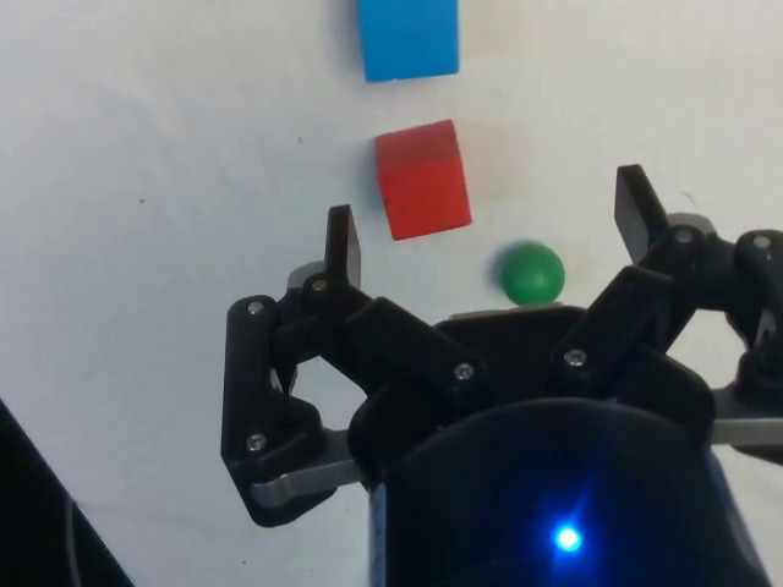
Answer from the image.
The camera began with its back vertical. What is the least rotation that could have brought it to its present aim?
53°
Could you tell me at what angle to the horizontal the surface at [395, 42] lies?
1°
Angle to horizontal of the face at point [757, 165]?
0°
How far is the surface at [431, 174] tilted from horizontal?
0°
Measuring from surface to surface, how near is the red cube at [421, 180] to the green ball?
59 millimeters
